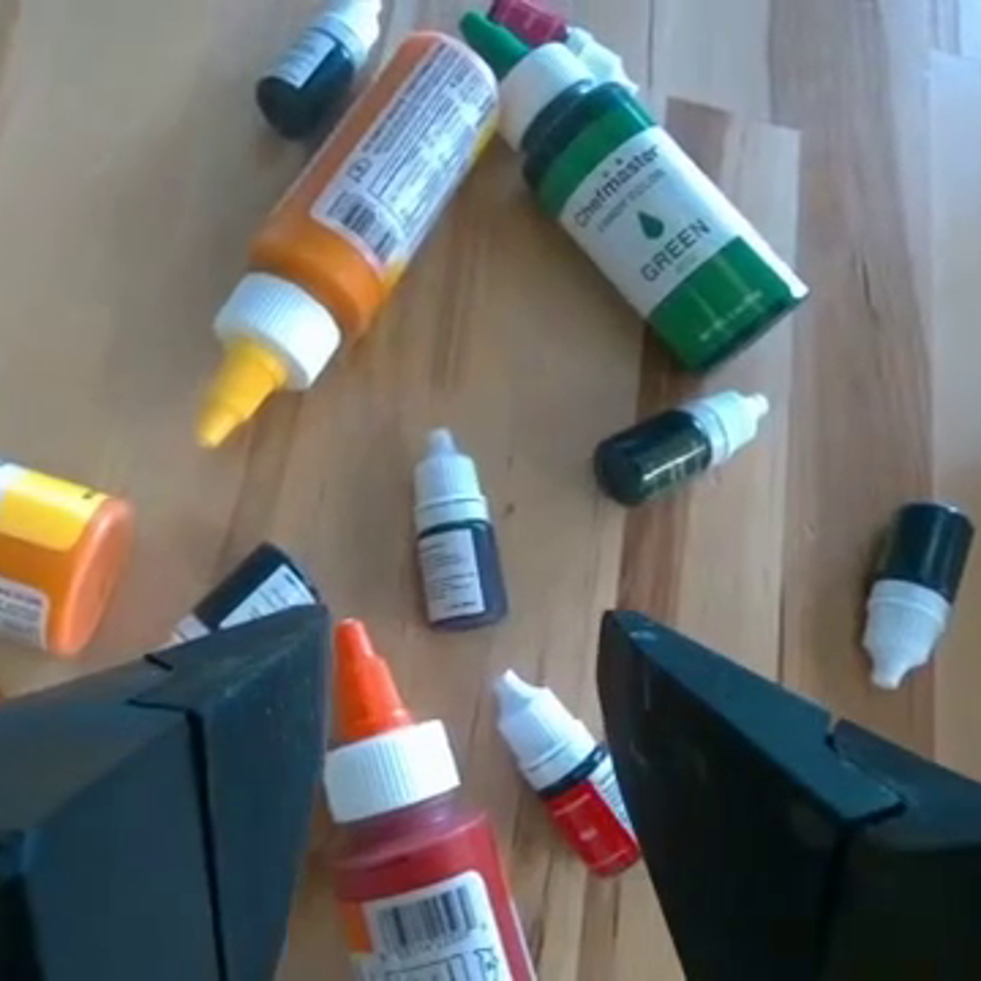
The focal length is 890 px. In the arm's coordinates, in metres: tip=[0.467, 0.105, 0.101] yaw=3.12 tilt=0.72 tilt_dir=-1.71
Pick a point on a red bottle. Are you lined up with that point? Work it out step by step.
Red bottle: at (401, 816)
Spot straight below the gripper: (402, 716)
Offset right in the image: about -0.001 m
Offset up in the image: about -0.020 m
Image right, in the arm's axes = (cos(yaw), sin(yaw)) = (cos(3.12), sin(3.12)) = (-1.000, 0.022)
Image up, in the arm's axes = (-sin(yaw), cos(yaw)) = (-0.022, -1.000)
Move = offset right * image right + offset up * image up = -0.001 * (-1.000, 0.022) + (-0.020) * (-0.022, -1.000) = (0.001, 0.020) m
Goal = tip + move = (0.467, 0.105) + (0.001, 0.020) = (0.468, 0.125) m
Distance to move = sqrt(0.001^2 + 0.020^2) = 0.02002 m
Lined up (within 0.02 m)? 0.02002 >= 0.02, so no
